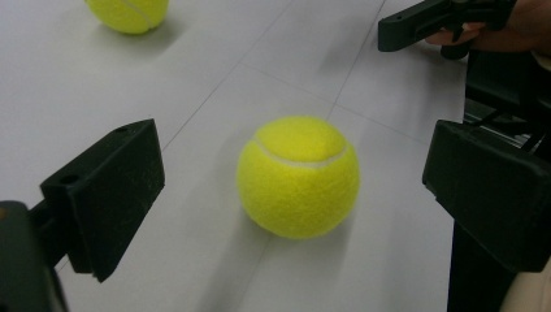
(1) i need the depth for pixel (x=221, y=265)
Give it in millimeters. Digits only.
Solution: 159
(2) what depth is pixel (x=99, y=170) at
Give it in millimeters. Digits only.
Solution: 64
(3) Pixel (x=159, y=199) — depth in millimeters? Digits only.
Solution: 175
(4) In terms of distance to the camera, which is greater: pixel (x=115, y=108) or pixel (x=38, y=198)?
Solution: pixel (x=115, y=108)
